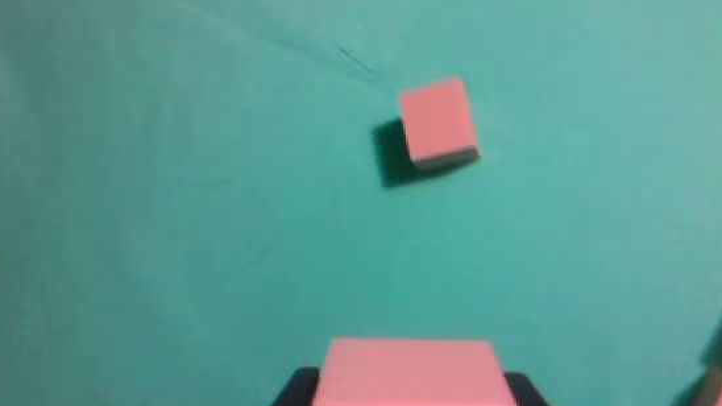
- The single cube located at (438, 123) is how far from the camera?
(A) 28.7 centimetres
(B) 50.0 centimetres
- A
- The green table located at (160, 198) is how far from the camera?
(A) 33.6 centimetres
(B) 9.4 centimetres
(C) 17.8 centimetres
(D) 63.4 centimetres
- A
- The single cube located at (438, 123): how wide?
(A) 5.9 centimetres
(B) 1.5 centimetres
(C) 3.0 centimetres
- C
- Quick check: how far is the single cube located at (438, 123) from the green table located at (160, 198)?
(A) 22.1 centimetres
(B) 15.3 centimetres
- B
